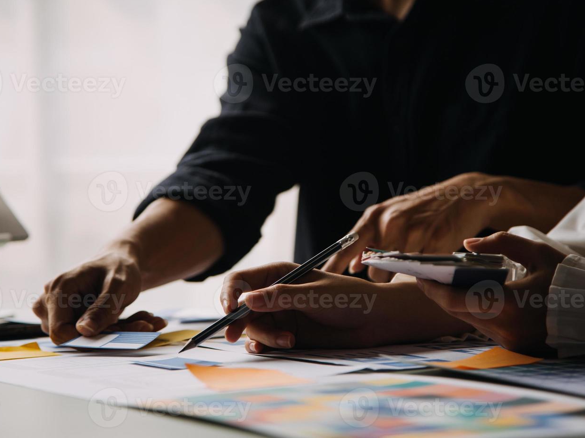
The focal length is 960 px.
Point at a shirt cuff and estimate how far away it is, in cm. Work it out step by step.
Location: (215, 209)
Endpoints: (174, 174), (250, 249)
Size in the image = sqrt((250 - 174)^2 + (249 - 174)^2) = 107 px
Physical size: about 15.2 cm
Distance from the camera = focal length * physical size / size in the image = 960 * 15.2 / 107 = 136.4 cm
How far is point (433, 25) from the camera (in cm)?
145.4
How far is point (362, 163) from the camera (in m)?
1.58
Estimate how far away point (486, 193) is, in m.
1.18
